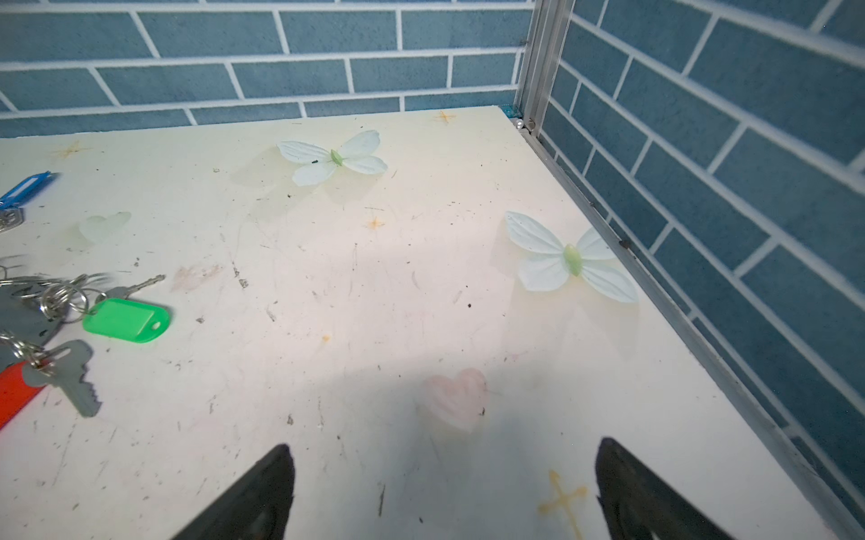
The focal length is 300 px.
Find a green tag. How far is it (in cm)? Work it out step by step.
Location: (124, 319)
Edges: (122, 339), (130, 301)
Span in pixels = √((130 − 122)² + (339 − 301)²) = 39 px
Real span ≈ 2.2 cm
Depth = focal length × real span ÷ span in pixels = 300 × 2.2 ÷ 39 = 16.9 cm
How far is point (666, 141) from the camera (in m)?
0.26
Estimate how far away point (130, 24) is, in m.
0.29
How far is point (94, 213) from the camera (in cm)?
24.5
